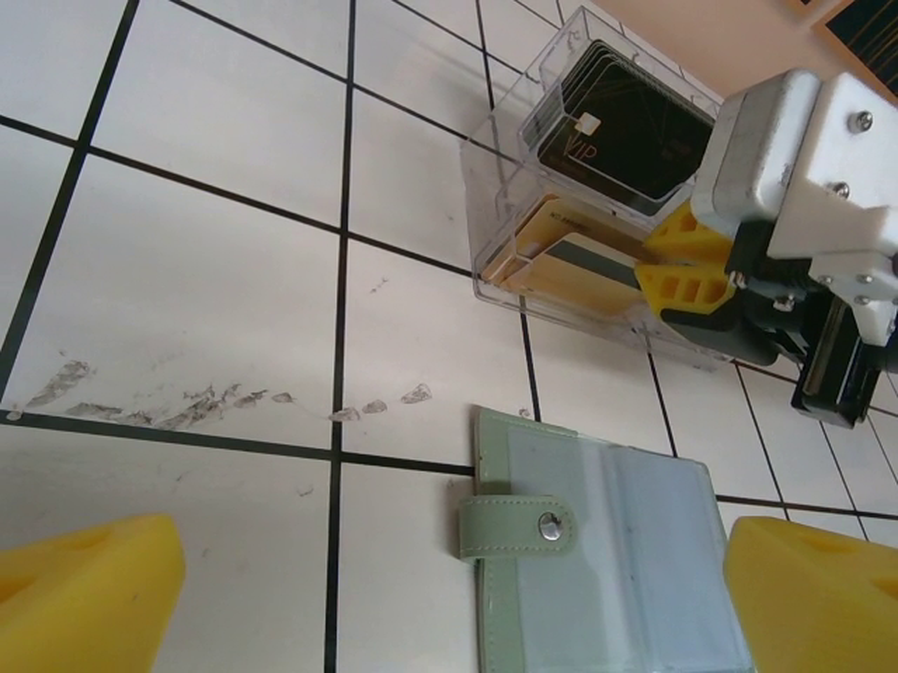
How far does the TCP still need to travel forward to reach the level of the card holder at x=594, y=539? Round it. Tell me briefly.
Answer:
11 centimetres ahead.
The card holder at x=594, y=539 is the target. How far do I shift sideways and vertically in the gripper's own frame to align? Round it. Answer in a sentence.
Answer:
It's 6 centimetres right and 11 centimetres down in the gripper's frame.
